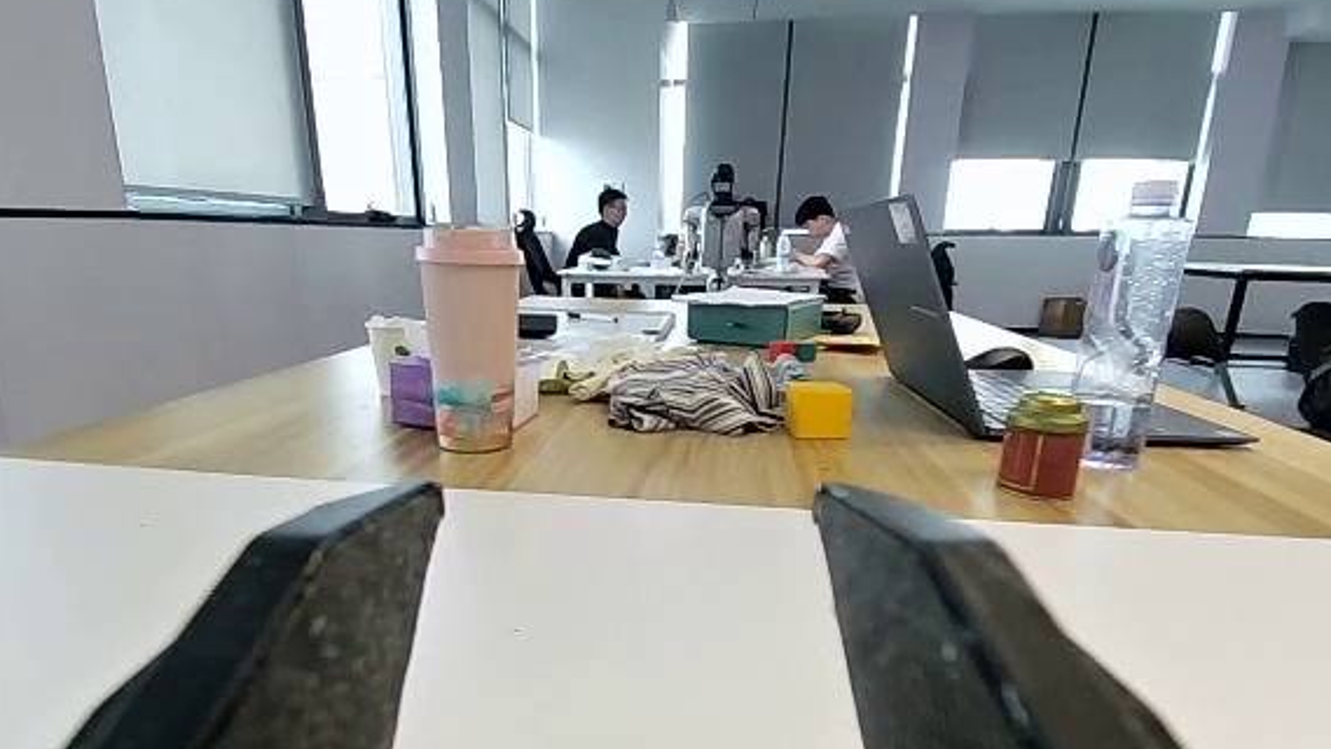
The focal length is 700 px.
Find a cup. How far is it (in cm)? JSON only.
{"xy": [473, 263], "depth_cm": 52.7}
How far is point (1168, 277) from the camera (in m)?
0.494
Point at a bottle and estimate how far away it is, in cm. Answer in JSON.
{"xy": [1142, 249], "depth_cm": 49.9}
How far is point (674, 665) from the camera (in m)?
0.263
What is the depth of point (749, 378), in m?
0.664
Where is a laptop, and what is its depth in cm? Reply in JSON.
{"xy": [946, 385], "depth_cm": 65.4}
